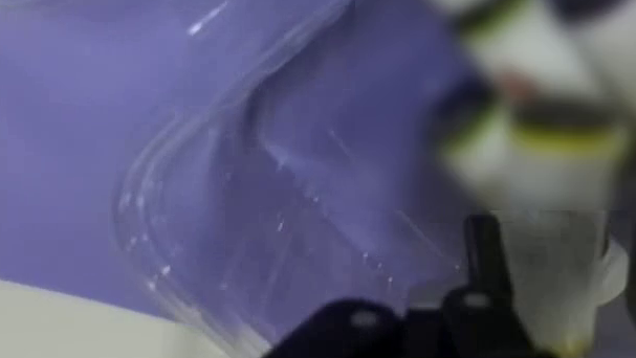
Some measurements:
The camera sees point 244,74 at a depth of 227 millimeters.
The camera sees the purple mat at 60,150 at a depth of 252 millimeters.
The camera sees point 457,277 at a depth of 256 millimeters.
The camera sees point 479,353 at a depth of 106 millimeters.
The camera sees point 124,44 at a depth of 228 millimeters.
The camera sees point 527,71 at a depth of 187 millimeters.
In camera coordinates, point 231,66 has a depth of 226 millimeters.
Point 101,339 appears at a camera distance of 300 millimeters.
